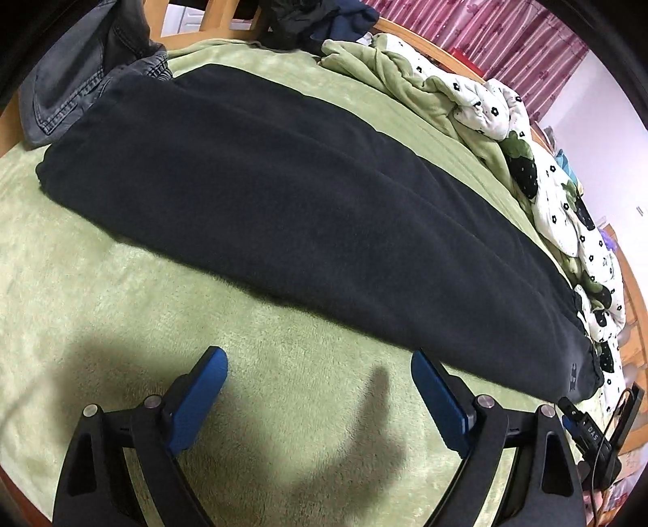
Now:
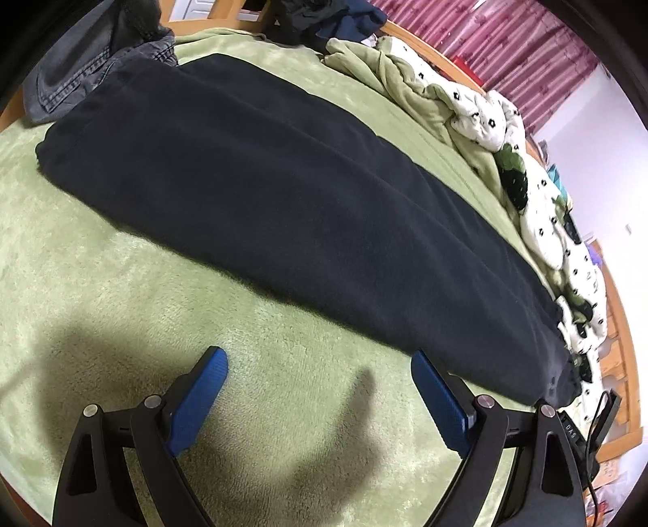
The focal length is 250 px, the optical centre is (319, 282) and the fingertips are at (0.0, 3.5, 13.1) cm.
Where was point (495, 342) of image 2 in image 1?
[510, 336]
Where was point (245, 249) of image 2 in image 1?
[238, 252]
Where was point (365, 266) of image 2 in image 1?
[363, 263]
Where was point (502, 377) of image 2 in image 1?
[517, 372]
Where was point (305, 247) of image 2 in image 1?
[300, 247]
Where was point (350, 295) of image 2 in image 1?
[349, 293]
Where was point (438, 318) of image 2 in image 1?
[446, 313]
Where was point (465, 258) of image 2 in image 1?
[474, 251]
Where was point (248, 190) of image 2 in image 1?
[241, 194]
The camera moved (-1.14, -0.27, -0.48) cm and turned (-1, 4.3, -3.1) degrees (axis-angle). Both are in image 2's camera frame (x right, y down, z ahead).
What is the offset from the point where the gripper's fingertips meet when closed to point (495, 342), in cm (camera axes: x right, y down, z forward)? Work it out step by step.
Match in image 1: (510, 336)
Lens distortion: too large to triangulate
Depth by eye ≈ 19.6 cm
Right of the camera ≈ 17.4 cm
Down from the camera ≈ 5.9 cm
From the fingertips = (right, down, depth) - fingertips = (17.4, 5.9, 19.6) - (0.0, 3.5, 13.1) = (17.4, 2.4, 6.5) cm
Is that point where the fingertips would close? no
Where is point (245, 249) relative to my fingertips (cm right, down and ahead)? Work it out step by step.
Match in image 1: (238, 252)
Lens distortion: small
Corrected for the turn = (238, 252) rotated by (1, -4.3, 3.1) degrees = (218, 242)
Shift in x = 218 - 245 = -27 px
Pixels from centre = 218 - 319 = -101 px
Depth = (focal length × move right - pixels from centre × move ahead) / shift = (250 × (-1.14) - (-101) × (-0.48)) / (-27) = (-285 - 48.48) / (-27) = -333.48 / (-27) = 12.4 cm
Right of the camera = (x - centre x) × depth / focal length = (245 - 319) × 12.4 / 250 = -3.7 cm
Down from the camera = (y - centre y) × depth / focal length = (249 - 282) × 12.4 / 250 = -1.6 cm
From the fingertips = (right, down, depth) - fingertips = (-3.7, -1.6, 12.4) - (0.0, 3.5, 13.1) = (-3.7, -5.1, -0.7) cm
Is that point where the fingertips would close? no
